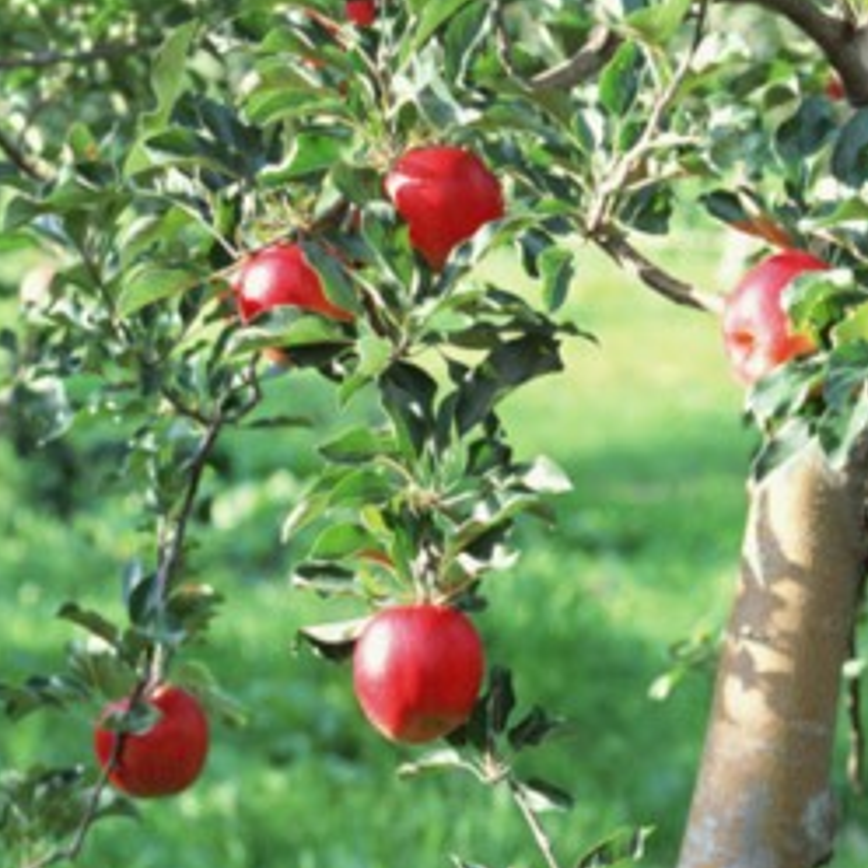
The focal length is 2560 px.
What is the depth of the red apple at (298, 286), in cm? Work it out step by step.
Endpoints: (240, 316), (351, 316)
Actual size ≈ 8.0 cm
Apparent size = 351 - 240 = 111 px
Depth = focal length × actual size / apparent size = 2560 × 8.0 / 111 = 184.5 cm
